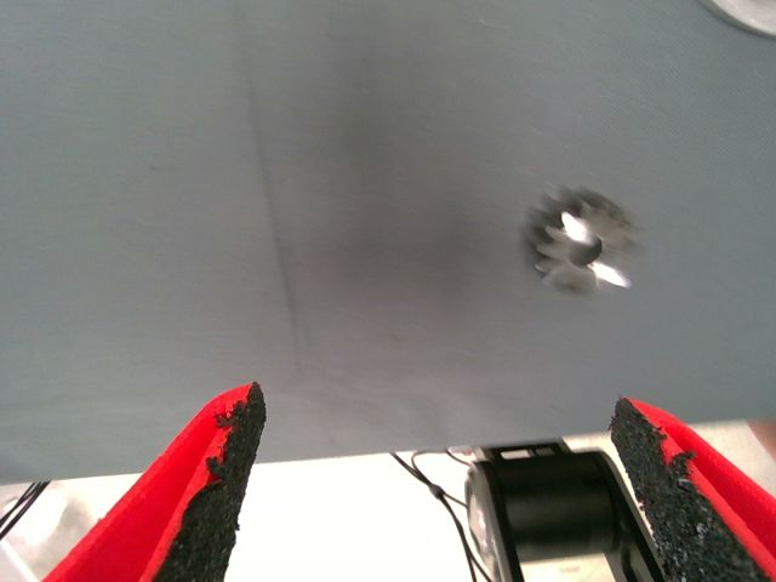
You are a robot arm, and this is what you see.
The true width of the small silvery planetary gear at (x=583, y=233) is 4.7 cm.
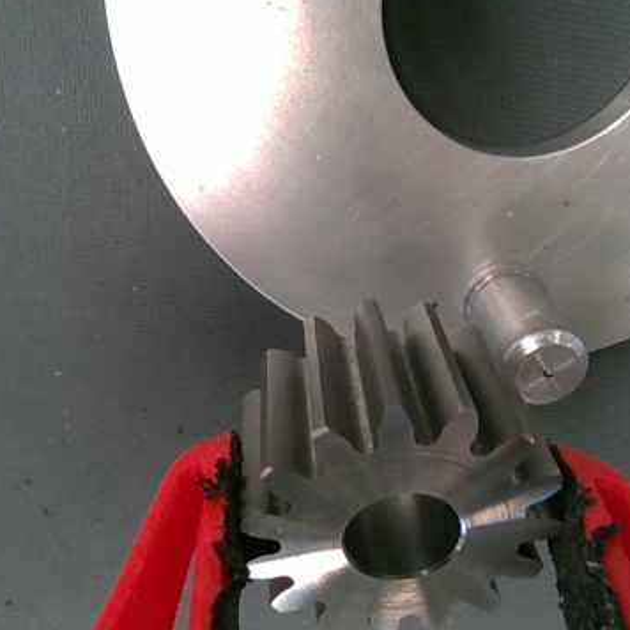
The true width of the small steel gear at (x=400, y=473) is 3.8 cm.
